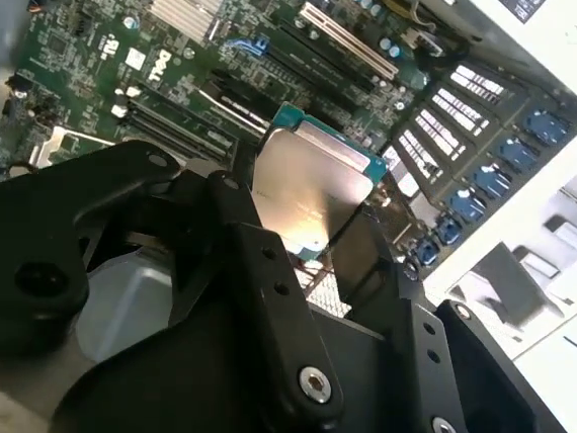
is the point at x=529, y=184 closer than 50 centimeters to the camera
Yes.
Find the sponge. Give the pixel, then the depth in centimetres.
I can't answer that: there isn't a sponge in the photo.
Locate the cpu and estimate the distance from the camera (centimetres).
x=315, y=181, 14.3 centimeters
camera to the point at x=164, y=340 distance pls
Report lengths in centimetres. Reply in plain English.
About 6.8 centimeters from the camera.
